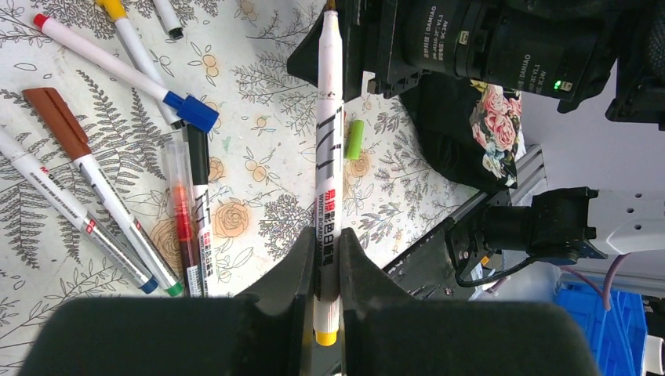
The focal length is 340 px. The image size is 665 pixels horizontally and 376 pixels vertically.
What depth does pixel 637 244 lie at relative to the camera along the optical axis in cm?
34.1

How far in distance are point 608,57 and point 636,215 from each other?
0.823 ft

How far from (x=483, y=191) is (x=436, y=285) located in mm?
181

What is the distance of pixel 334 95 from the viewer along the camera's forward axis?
4.48 inches

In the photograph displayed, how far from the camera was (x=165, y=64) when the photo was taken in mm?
227

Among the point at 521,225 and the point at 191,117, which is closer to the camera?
the point at 191,117

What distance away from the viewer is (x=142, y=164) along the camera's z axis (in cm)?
21.5

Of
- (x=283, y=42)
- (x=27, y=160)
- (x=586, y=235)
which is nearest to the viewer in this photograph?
(x=27, y=160)

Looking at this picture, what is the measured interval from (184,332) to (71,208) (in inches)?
7.87

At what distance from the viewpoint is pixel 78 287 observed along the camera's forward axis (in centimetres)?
19.0

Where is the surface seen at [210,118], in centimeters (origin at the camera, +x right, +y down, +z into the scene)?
(-8.1, -4.8, 22.2)

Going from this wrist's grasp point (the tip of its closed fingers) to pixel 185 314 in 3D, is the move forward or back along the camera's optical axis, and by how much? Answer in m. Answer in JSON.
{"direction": "back", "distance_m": 0.117}

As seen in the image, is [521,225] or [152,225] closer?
[152,225]

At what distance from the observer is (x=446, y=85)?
1.278 ft

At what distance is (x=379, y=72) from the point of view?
22.4 centimetres

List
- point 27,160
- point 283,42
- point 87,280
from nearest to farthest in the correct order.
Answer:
point 27,160, point 87,280, point 283,42

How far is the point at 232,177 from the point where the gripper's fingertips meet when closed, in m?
0.132

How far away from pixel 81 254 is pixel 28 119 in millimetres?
78

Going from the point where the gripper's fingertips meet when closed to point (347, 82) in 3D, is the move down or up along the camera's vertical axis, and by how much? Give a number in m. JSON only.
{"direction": "up", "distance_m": 0.093}

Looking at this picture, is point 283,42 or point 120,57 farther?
point 283,42

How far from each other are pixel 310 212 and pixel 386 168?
4.50 inches

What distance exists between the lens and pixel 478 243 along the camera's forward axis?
1.526 feet

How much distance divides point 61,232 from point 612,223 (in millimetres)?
477

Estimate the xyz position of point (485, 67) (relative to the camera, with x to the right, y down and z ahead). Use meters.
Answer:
(0.089, -0.072, 0.196)

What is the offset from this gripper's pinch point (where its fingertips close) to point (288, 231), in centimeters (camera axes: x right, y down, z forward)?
(-3.5, 1.5, 13.6)

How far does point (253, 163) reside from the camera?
0.875ft

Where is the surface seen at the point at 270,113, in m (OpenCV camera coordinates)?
(-0.053, -0.064, 0.278)
